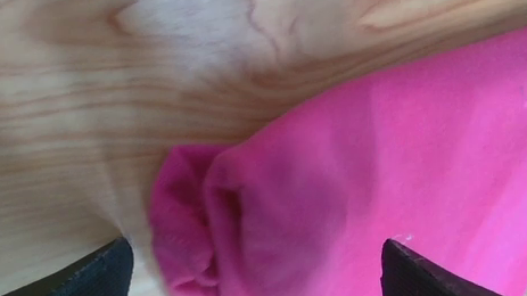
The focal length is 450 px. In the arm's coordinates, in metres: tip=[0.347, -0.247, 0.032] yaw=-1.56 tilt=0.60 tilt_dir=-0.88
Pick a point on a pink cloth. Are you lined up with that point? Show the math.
Pink cloth: at (453, 155)
Where the gripper would land if lowered vertically: (254, 254)
Offset right in the picture ≈ 0.084 m
Offset up in the picture ≈ 0.021 m
Picture right, in the arm's axes = (cos(yaw), sin(yaw)) = (cos(-1.56), sin(-1.56)) = (0.011, -1.000)
Picture up, in the arm's axes = (-sin(yaw), cos(yaw)) = (1.000, 0.011)
Move = offset right × picture right + offset up × picture up = 0.084 × (0.011, -1.000) + 0.021 × (1.000, 0.011) = (0.022, -0.084) m
Goal = tip + move = (0.347, -0.247) + (0.022, -0.084) = (0.369, -0.331) m
Distance to move = √(0.022² + (-0.084)²) = 0.087 m
Lined up (within 0.02 m)? 0.087 ≥ 0.02, so no
